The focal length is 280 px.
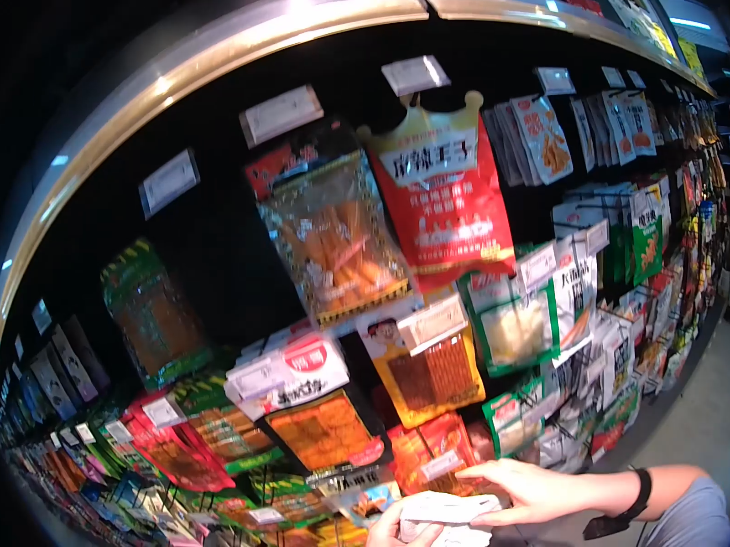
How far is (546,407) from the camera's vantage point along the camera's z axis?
1.347 feet

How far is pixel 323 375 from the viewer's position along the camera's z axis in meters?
0.38

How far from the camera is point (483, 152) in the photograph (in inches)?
11.49

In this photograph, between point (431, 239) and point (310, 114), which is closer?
point (310, 114)

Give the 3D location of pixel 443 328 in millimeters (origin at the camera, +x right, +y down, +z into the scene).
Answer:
(91, 66, 318)

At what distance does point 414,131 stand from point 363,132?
71 millimetres

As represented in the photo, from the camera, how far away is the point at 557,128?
342 mm

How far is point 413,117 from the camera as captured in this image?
0.31 metres

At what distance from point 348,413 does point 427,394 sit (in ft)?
0.55

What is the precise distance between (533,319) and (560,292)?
0.07 m

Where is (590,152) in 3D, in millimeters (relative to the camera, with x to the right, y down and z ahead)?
(499, -282, 436)

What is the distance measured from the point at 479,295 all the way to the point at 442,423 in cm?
29.6

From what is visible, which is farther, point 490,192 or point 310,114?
point 490,192

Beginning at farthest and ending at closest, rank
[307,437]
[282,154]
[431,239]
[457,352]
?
[457,352] > [307,437] > [431,239] > [282,154]

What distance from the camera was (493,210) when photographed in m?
0.31

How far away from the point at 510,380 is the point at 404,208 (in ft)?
1.45

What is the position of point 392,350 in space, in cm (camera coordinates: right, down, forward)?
(4.4, 12.7, 45.1)

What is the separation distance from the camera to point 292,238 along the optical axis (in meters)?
0.32

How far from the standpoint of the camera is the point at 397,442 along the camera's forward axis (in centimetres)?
53.2

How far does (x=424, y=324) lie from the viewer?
0.31 metres

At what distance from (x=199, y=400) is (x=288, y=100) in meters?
0.48

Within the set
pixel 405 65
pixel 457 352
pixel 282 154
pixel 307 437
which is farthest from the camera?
pixel 457 352

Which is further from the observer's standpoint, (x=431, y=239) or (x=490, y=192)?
(x=431, y=239)
